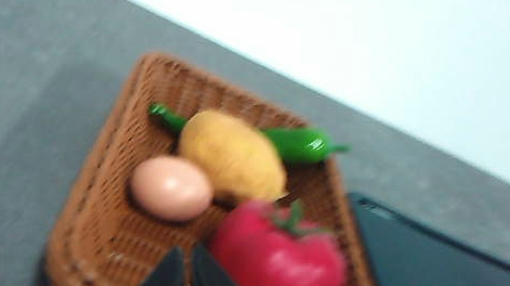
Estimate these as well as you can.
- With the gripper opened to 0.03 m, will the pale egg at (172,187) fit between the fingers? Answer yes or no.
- no
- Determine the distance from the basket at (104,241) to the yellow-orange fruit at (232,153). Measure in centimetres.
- 11.8 cm or so.
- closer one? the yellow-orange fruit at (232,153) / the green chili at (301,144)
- Looks like the yellow-orange fruit.
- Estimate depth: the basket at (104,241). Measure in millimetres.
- About 300 mm from the camera.
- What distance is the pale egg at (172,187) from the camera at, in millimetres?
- The depth is 328 mm.
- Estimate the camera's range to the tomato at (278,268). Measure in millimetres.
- Approximately 270 mm.
